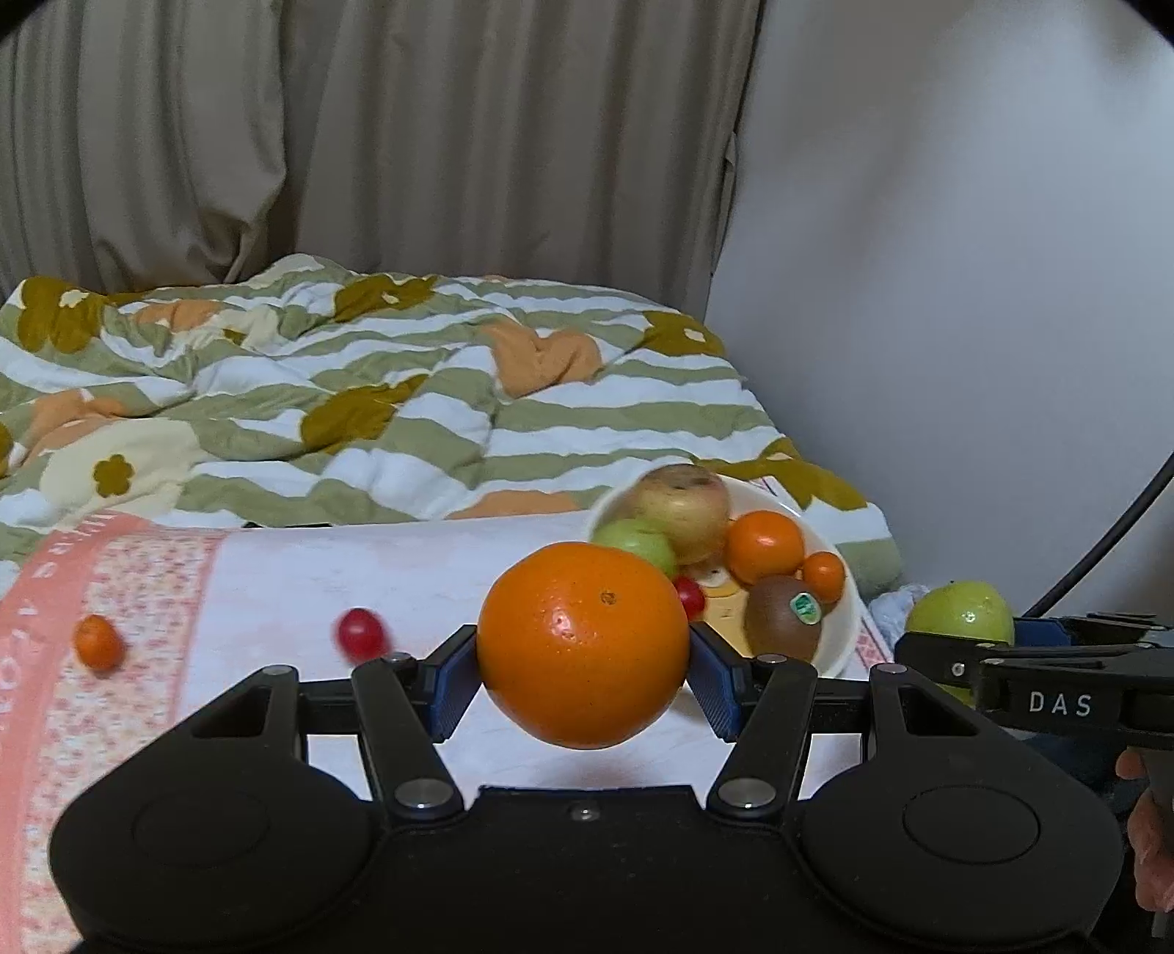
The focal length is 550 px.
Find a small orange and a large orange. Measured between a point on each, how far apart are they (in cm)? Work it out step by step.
Small orange: pixel (764, 541), depth ≈ 36.6 cm
Large orange: pixel (580, 630), depth ≈ 12.4 cm
Difference in the image plane ≈ 12.4 cm
Depth difference = 36.6 − 12.4 = 24.2 cm
Distance = √(difference in the image plane² + depth difference²) = √(12.4² + 24.2²) = 27.2 cm
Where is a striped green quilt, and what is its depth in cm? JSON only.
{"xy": [307, 392], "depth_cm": 75.7}
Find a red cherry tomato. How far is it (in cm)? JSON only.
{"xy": [360, 634], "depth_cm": 28.4}
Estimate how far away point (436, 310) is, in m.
1.035
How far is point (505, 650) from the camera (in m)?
0.127
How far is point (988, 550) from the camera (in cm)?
65.3
